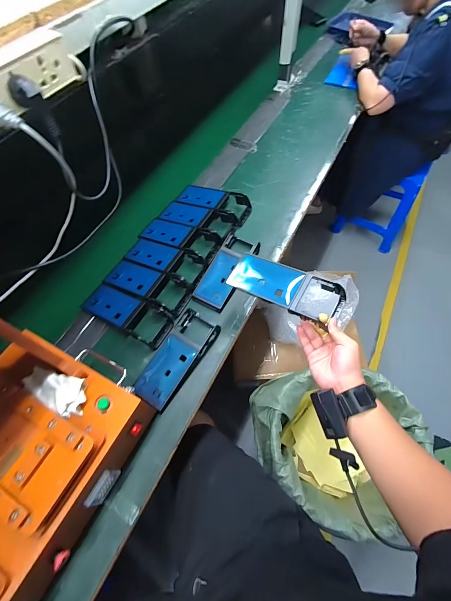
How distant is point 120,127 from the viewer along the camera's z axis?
5.371ft

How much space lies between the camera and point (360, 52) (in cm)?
112.7

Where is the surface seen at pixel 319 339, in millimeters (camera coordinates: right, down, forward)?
(172, 72, 529)

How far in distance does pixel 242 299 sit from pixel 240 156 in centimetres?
55.2

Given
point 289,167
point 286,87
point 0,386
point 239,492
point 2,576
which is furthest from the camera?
point 286,87

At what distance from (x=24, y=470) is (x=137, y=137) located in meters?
1.855

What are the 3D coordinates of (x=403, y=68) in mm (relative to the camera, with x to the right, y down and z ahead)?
(578, -757, 942)

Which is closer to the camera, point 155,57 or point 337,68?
point 337,68

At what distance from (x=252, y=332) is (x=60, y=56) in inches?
36.49

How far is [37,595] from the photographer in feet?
1.398

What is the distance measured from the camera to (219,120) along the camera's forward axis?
1.078 meters

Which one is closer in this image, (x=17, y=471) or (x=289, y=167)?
(x=17, y=471)

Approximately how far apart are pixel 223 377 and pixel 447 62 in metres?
1.325

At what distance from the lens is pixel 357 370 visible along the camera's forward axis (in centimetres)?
45.3

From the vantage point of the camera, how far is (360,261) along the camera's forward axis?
5.802 ft

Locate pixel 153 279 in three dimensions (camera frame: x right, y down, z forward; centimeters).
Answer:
(-16.9, -4.8, 68.1)

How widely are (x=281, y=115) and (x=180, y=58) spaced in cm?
120.1

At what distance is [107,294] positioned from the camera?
2.231ft

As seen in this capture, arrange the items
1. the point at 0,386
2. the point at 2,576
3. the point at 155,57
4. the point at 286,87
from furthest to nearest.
the point at 155,57 > the point at 286,87 > the point at 0,386 > the point at 2,576

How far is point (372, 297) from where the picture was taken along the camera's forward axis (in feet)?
5.846

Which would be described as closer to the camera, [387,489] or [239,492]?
[387,489]

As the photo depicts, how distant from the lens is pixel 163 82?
178.6 centimetres

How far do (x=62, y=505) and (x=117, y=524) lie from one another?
138mm
